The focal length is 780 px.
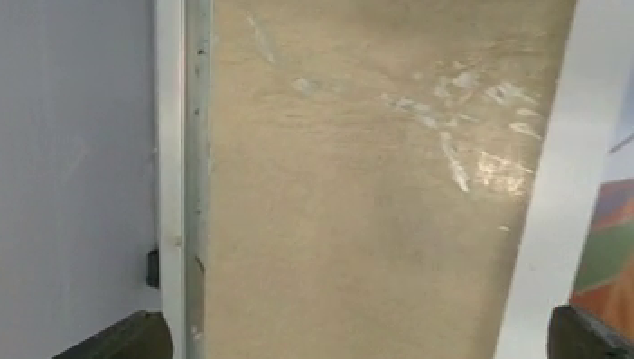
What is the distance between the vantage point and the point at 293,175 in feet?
0.768

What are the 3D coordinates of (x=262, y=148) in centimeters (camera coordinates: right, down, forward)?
(-1.5, -0.9, 23.5)

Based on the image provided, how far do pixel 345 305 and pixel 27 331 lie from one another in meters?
0.113

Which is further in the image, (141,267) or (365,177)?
(141,267)

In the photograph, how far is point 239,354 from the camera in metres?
0.274

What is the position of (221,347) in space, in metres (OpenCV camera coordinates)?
(-0.033, 0.059, 0.276)

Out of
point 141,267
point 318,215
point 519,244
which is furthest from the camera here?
point 141,267

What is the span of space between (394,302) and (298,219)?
39 mm

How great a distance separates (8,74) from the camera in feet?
0.772

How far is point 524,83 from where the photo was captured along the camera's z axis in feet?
0.636

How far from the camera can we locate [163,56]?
0.257 m

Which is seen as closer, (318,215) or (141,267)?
(318,215)

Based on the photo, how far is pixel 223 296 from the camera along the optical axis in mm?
266

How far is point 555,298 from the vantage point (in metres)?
0.212

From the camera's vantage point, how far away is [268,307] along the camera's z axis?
0.853 feet

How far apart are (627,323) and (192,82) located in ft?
0.487

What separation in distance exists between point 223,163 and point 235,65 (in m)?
0.032

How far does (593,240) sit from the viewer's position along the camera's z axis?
0.200 meters

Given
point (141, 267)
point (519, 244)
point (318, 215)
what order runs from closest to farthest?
point (519, 244), point (318, 215), point (141, 267)

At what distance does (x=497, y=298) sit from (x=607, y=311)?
3.2cm

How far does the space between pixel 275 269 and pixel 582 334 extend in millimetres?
142

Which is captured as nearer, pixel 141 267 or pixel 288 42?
pixel 288 42

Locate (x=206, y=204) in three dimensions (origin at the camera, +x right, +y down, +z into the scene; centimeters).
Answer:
(-3.5, 0.8, 25.4)
